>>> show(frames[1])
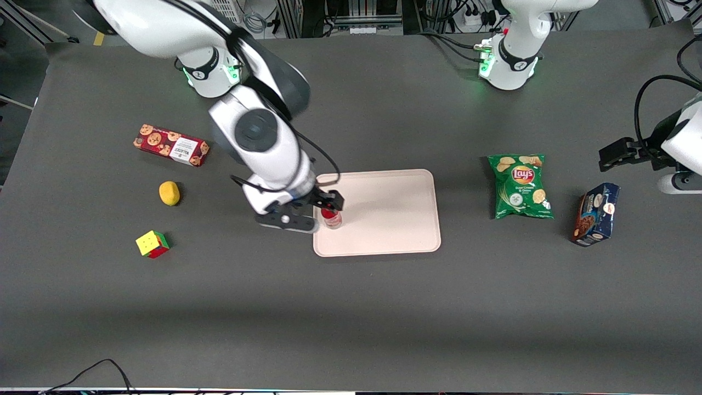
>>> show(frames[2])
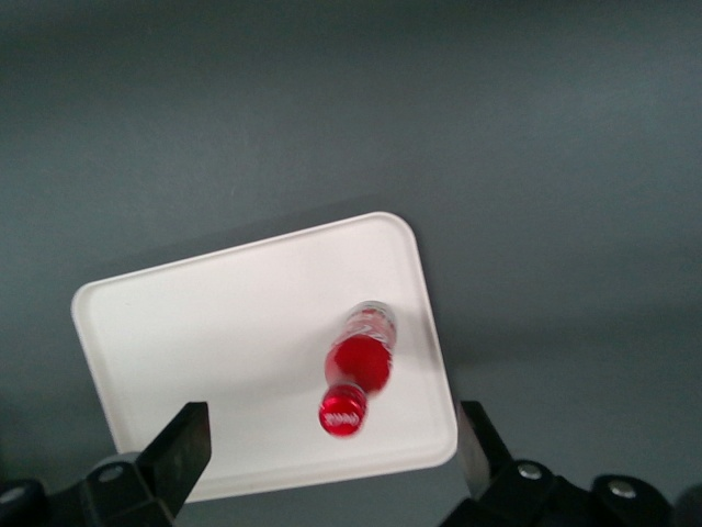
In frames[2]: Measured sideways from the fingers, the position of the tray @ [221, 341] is 5 inches left.
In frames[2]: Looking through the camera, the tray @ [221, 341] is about 17 inches away.
